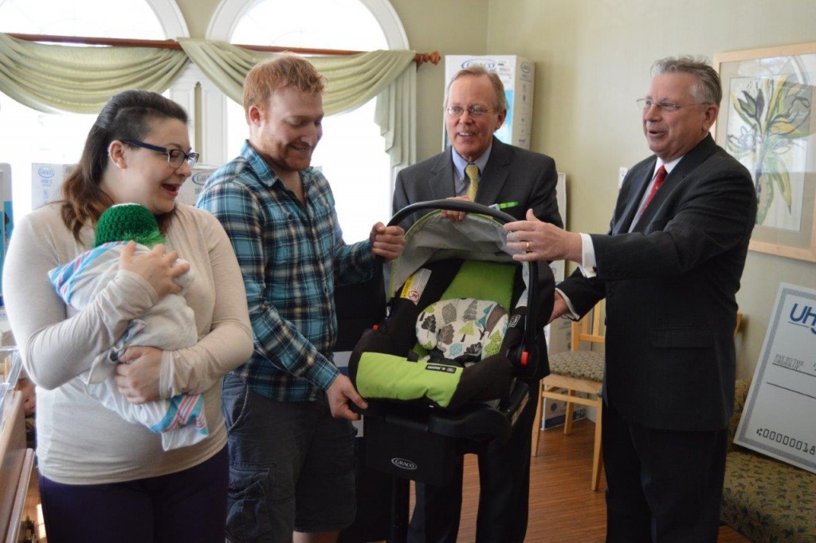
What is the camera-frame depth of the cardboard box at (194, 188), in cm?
323.6
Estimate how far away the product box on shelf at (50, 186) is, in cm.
309.4
